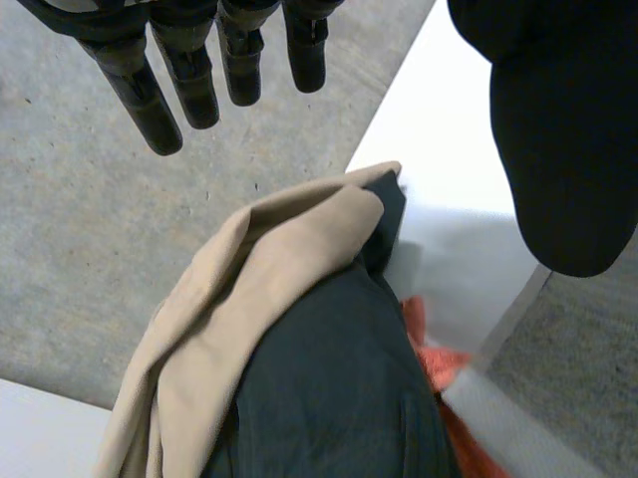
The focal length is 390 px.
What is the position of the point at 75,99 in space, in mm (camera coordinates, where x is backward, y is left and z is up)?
(-456, 288, 169)

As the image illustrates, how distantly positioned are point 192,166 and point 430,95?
0.988 ft

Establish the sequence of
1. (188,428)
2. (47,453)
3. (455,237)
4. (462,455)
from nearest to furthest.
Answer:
(462,455) < (188,428) < (455,237) < (47,453)

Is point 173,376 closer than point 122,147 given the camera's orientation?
Yes

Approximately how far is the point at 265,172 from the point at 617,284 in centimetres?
43.8

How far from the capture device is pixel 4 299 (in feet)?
1.560

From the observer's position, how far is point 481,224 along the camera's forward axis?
9.45 inches

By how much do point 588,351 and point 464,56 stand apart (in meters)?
0.319

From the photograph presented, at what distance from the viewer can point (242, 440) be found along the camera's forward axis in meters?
0.183

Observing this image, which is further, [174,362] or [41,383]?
[41,383]

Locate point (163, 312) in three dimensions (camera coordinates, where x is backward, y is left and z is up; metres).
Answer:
(-0.266, 0.106, -0.048)

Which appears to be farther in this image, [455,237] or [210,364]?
[455,237]

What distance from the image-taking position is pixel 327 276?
9.01 inches

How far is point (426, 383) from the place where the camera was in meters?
0.150

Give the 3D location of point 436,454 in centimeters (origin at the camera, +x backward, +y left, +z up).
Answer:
(-11.9, -3.6, -6.5)

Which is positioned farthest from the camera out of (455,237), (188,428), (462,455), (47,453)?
(47,453)

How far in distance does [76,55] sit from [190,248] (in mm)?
261

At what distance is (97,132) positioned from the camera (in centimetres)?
46.9

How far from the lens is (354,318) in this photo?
188 mm

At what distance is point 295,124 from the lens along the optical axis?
530 millimetres

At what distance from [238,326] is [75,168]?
378 millimetres

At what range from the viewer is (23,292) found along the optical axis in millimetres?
480

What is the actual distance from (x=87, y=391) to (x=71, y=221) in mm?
232
